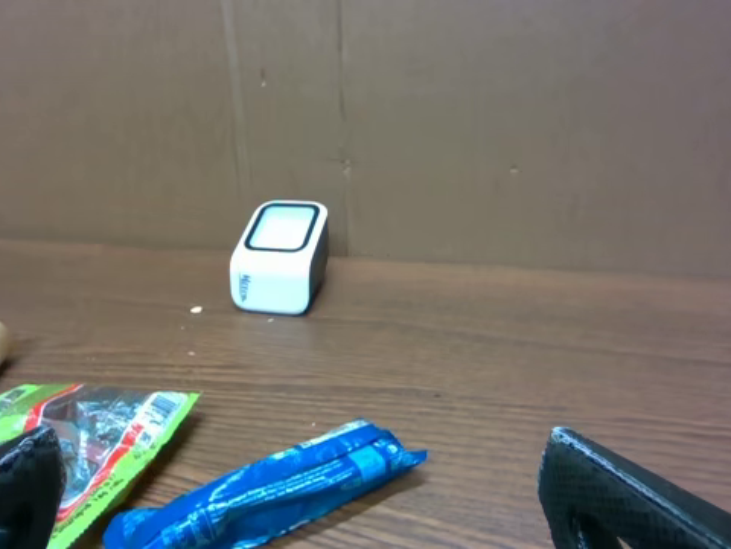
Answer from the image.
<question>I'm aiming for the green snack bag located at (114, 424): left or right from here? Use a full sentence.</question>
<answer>Aligning the TCP with the green snack bag located at (114, 424) requires a shift to the left.</answer>
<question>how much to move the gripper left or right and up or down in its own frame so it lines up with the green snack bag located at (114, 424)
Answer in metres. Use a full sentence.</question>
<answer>The sideways and vertical offset from the gripper's axis to the green snack bag located at (114, 424) is 0.131 metres left and 0.171 metres down.</answer>
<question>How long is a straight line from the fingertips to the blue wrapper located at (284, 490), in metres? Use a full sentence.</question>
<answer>From the end effector fingertips to the blue wrapper located at (284, 490) it is 0.198 metres.</answer>
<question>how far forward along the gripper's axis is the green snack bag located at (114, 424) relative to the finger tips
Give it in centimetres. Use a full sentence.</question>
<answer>Along the tool axis, the green snack bag located at (114, 424) sits beyond the tool tip by 19.9 centimetres.</answer>
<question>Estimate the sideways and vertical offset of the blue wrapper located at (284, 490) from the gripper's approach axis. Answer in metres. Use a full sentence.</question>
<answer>The sideways and vertical offset from the gripper's axis to the blue wrapper located at (284, 490) is 0.009 metres left and 0.152 metres down.</answer>
